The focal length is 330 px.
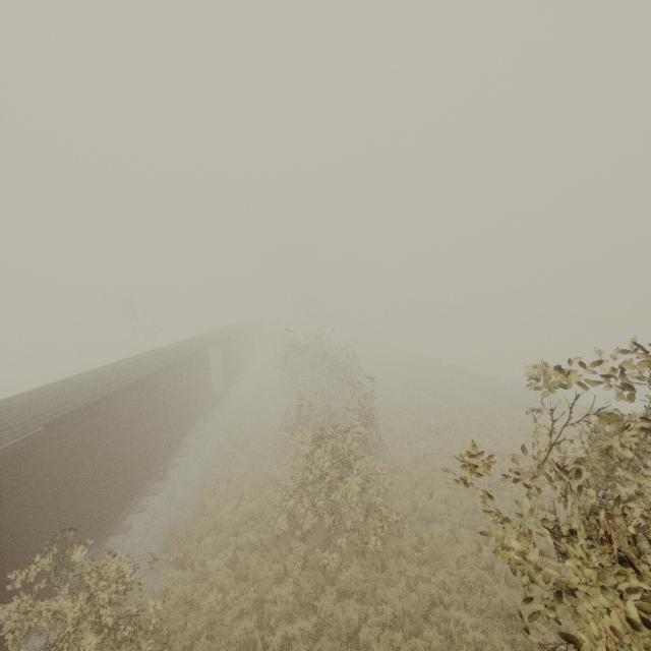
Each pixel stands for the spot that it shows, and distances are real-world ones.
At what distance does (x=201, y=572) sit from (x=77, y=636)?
4716 millimetres

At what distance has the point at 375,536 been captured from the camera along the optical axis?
9375 mm

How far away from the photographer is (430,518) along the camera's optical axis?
36.2ft

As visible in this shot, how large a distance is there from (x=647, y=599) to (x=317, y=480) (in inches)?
373

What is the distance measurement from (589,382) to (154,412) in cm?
1320

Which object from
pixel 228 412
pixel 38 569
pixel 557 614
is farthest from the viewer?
pixel 228 412

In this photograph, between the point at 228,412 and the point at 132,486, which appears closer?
the point at 132,486

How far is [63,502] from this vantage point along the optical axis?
7652mm

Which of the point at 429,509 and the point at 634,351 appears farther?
the point at 429,509

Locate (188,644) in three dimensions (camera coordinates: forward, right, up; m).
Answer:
(7.39, -3.10, -7.24)

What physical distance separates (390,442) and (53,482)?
42.6 feet

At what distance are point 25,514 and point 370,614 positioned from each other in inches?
305

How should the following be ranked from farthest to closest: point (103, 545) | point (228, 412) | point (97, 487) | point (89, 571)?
point (228, 412) > point (103, 545) > point (97, 487) > point (89, 571)

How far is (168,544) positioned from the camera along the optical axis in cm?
1006

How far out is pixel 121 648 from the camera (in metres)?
5.84

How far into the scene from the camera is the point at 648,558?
97.6 inches

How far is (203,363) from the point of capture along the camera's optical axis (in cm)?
1867

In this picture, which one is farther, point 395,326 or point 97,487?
point 395,326

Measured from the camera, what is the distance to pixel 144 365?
13328mm

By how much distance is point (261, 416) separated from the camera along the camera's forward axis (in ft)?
68.4
